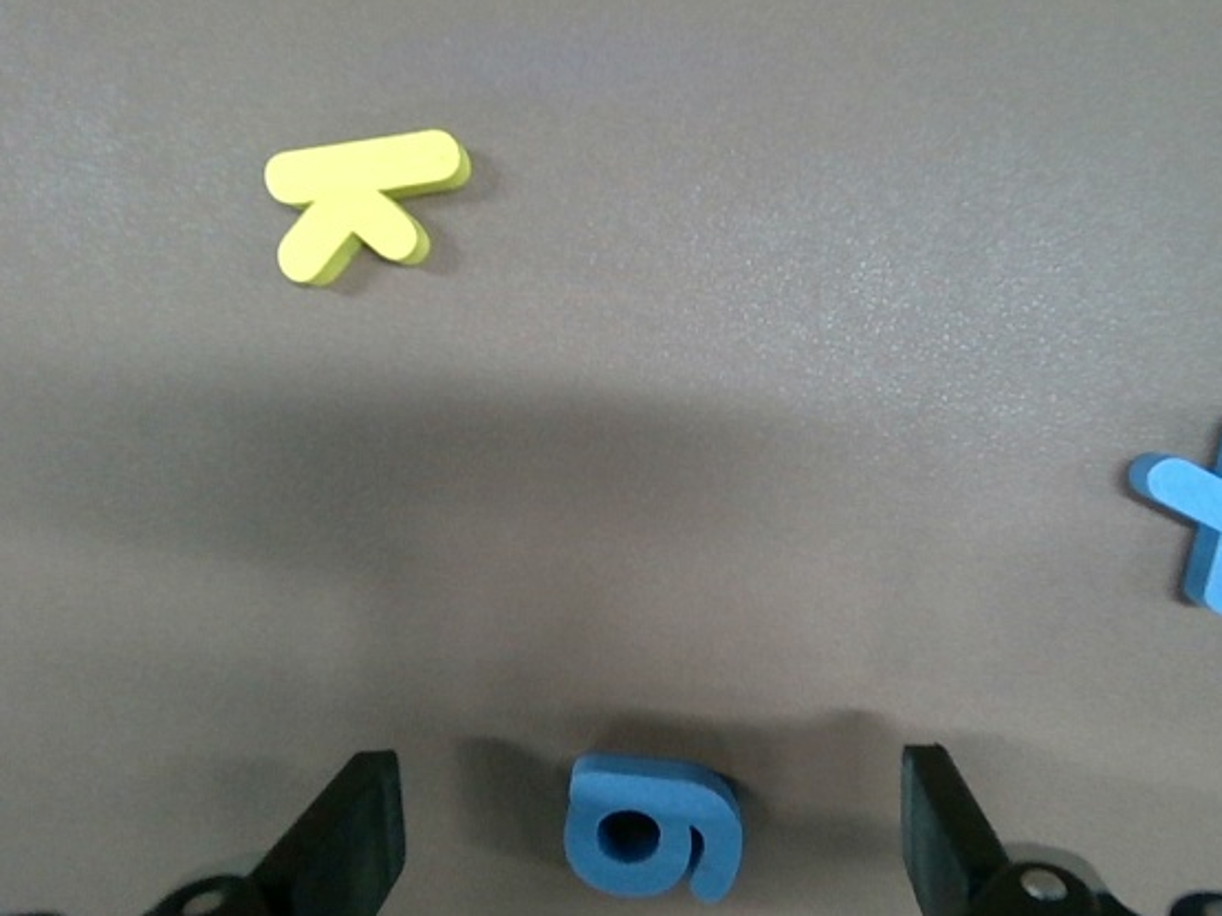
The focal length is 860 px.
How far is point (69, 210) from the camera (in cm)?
15.0
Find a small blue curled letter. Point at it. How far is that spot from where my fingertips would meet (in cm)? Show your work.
Where the fingertips would meet: pixel (653, 763), depth ≈ 16.4 cm
Small blue curled letter: pixel (652, 824), depth ≈ 16.2 cm
Forward = object depth - fingertip depth = 16.2 - 16.4 = -0.2 cm
Right of the fingertips ≈ 0.0 cm
Down from the fingertips ≈ 1.1 cm
Straight-line distance = √(forward² + right² + down²) = √((-0.2)² + 0.0² + 1.1²) = 1.1 cm
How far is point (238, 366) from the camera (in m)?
0.153
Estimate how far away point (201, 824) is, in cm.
16.0
